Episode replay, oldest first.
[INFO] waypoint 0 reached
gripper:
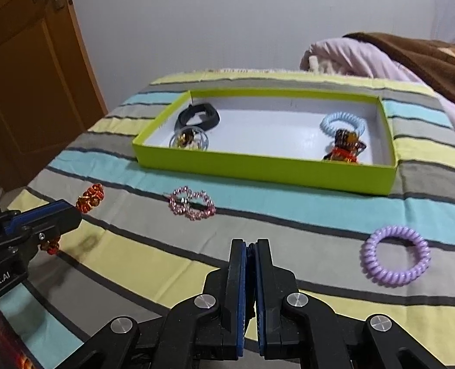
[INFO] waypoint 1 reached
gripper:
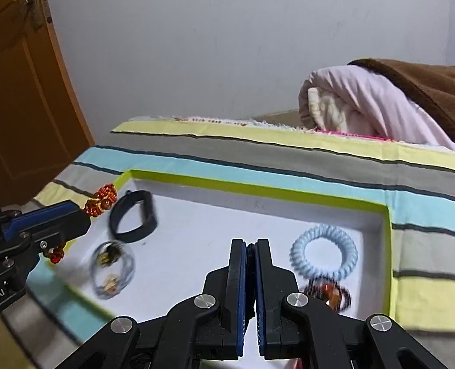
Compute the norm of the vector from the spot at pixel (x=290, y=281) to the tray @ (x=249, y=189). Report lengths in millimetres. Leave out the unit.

157

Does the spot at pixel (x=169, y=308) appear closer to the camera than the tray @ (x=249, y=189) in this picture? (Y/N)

Y

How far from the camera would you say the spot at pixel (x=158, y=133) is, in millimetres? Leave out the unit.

429

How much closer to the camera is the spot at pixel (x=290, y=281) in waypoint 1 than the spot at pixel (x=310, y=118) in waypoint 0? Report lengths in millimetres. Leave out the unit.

237

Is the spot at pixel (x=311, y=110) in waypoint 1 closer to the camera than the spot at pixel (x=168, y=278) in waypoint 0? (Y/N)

N

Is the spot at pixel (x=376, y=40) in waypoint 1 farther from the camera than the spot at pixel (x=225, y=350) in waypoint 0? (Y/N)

Y

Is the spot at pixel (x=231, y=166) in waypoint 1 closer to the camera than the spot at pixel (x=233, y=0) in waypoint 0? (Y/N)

Y

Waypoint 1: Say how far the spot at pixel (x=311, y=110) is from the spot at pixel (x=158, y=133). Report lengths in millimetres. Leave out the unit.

362

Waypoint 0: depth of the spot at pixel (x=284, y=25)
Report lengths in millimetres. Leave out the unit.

1184

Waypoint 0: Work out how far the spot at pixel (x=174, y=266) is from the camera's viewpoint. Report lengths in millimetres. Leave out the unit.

202

